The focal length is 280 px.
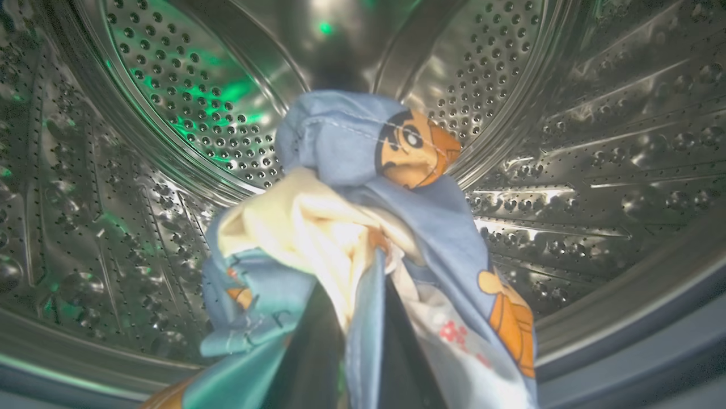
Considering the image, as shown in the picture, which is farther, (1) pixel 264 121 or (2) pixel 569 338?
(1) pixel 264 121

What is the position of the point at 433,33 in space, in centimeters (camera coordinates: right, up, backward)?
(7.7, 19.7, -29.4)

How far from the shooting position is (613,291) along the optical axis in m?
0.14

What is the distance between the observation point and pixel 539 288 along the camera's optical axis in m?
0.24

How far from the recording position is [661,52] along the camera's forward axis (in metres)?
0.20

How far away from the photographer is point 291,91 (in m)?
0.32

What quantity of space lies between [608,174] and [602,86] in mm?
92

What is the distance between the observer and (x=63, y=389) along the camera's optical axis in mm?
106

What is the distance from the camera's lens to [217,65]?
0.30 meters

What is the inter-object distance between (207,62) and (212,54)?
0.01 m

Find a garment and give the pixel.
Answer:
(345,165)

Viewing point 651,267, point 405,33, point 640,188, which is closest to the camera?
point 651,267

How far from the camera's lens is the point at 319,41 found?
0.28 metres

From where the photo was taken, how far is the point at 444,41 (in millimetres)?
300

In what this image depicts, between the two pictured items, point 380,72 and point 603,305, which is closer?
point 603,305

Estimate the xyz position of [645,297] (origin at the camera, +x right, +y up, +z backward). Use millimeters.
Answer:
(129, -36, -120)

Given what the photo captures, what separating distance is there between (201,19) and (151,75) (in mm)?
81

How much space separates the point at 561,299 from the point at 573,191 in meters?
0.10
